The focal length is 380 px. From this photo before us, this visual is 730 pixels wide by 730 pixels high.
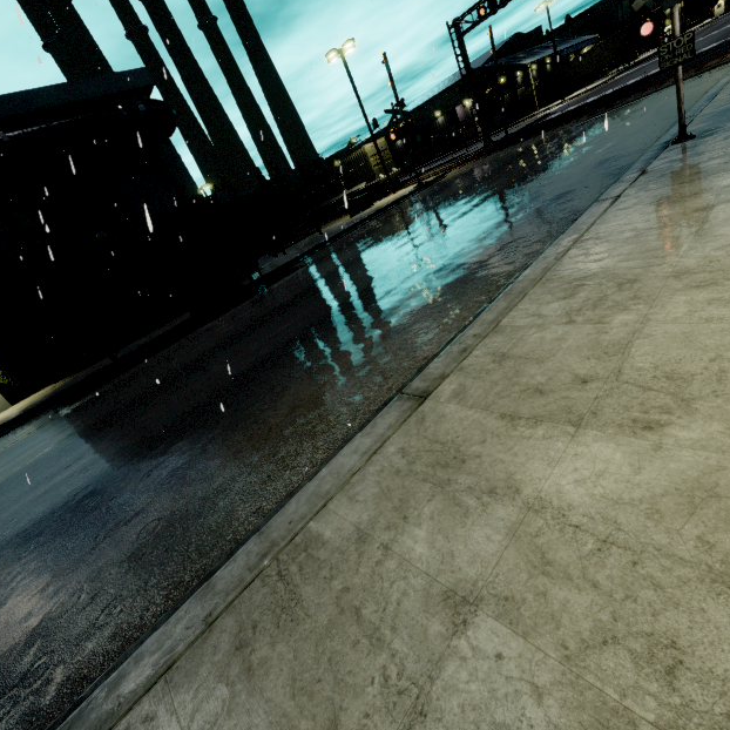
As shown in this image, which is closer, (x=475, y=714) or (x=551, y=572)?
(x=475, y=714)

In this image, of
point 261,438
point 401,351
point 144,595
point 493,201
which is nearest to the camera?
point 144,595

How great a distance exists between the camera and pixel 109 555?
12.6 feet

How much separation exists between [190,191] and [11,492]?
58.4ft

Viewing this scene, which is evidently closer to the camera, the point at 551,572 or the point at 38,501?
the point at 551,572

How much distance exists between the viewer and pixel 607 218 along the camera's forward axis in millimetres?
5172

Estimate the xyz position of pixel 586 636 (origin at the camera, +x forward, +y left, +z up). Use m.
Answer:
(1.46, -0.86, -1.05)

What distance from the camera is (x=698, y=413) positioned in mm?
2066

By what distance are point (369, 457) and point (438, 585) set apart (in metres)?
1.18

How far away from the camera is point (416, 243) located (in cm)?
1072

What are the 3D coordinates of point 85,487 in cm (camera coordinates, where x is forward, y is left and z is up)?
(569, 423, -185)

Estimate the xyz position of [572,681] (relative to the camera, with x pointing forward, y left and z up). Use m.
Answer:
(1.37, -0.75, -1.15)

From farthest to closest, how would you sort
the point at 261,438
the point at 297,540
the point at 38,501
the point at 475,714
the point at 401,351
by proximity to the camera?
the point at 38,501 > the point at 401,351 > the point at 261,438 > the point at 297,540 > the point at 475,714

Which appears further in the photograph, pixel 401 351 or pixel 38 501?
pixel 38 501

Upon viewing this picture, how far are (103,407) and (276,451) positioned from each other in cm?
812

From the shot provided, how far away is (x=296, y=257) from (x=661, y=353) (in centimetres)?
1874

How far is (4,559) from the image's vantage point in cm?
480

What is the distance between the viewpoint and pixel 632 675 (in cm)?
132

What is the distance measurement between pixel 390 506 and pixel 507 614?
940 mm

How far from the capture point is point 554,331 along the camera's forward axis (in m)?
3.36

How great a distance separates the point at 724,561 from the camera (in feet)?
4.85

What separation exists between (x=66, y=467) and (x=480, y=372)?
7645mm

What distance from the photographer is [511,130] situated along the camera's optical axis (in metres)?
35.7
